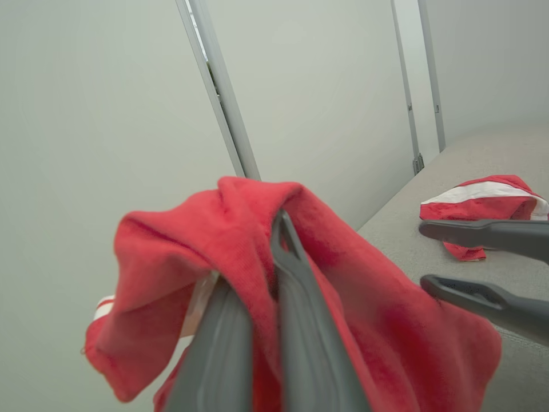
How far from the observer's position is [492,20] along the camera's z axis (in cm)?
105.8

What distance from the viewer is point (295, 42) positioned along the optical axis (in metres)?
0.864

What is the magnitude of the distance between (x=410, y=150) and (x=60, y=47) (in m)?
1.530

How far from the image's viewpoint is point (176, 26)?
612 millimetres

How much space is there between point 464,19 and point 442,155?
0.657m

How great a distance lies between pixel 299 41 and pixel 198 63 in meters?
0.394

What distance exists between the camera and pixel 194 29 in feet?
2.102

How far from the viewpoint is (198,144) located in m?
0.669

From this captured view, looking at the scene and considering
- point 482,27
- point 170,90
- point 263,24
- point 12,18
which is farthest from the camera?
point 482,27

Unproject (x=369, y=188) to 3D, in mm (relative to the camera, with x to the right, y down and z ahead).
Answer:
(418, -78, 1227)

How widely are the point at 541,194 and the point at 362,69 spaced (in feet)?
2.686

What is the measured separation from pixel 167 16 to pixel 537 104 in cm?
139.7

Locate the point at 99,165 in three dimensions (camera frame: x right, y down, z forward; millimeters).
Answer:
(-340, -80, 531)

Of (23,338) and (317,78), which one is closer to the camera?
(23,338)

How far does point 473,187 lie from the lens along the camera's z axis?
485mm

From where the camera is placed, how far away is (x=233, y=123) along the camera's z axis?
2.407 feet

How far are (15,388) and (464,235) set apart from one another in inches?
27.76

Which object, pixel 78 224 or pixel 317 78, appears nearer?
pixel 78 224

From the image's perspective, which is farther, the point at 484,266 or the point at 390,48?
the point at 390,48

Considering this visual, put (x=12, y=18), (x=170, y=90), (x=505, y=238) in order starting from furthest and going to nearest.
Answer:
1. (x=170, y=90)
2. (x=12, y=18)
3. (x=505, y=238)

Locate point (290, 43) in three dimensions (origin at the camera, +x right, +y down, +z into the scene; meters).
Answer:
(0.050, -0.509, 0.851)

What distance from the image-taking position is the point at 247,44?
0.745 m

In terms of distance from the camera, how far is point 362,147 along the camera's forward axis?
117.3 cm
